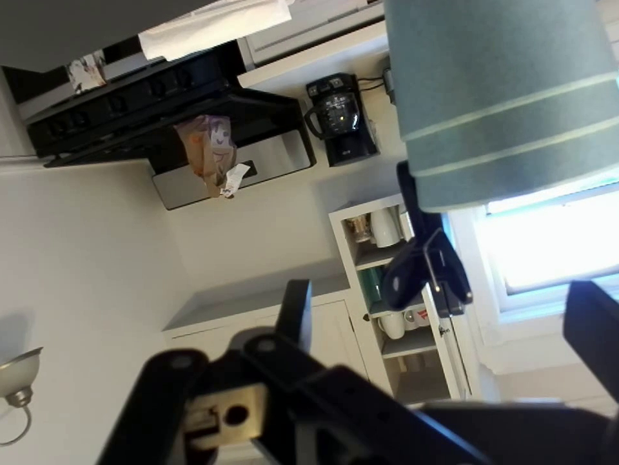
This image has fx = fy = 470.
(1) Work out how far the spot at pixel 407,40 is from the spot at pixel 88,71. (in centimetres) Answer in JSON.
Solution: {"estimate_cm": 169.0}
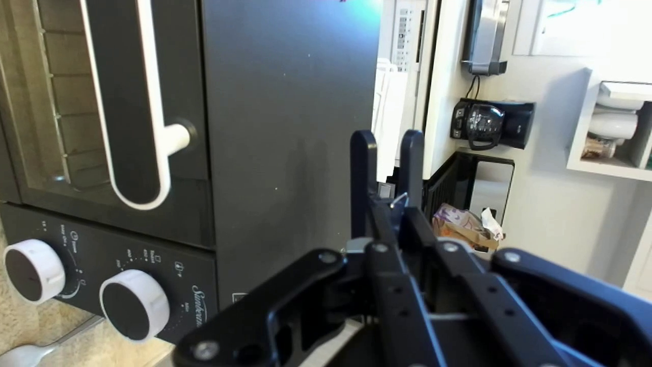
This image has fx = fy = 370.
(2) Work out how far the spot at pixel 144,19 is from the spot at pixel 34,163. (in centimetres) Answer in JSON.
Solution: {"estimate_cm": 16.6}
